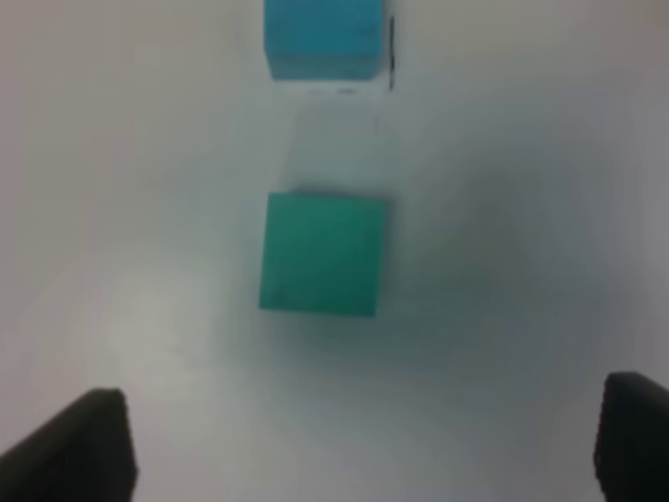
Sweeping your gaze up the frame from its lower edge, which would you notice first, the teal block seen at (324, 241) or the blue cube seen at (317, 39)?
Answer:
The teal block
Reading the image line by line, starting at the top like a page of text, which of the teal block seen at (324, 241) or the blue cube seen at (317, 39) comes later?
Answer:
The teal block
